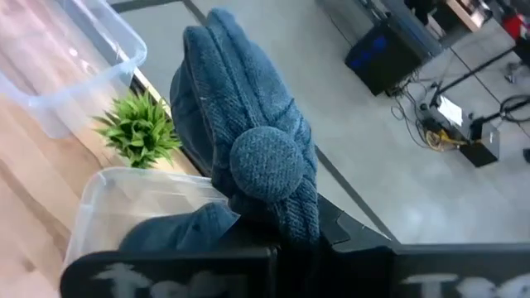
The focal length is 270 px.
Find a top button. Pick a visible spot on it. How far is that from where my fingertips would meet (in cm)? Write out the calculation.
Where the fingertips would meet: pixel (289, 194), depth: about 10.9 cm
Top button: pixel (265, 155), depth: about 7.1 cm
Forward = object depth - fingertip depth = 7.1 - 10.9 = -3.8 cm
Right of the fingertips: about -1.0 cm
Down from the fingertips: about -1.7 cm
Distance = sqrt(forward^2 + right^2 + down^2) = sqrt((-3.8)^2 + (-1.0)^2 + (-1.7)^2) = 4.3 cm
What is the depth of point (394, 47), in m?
2.196
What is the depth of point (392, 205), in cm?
202.4
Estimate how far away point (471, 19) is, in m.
1.942
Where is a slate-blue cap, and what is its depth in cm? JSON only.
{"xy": [248, 141], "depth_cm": 7.1}
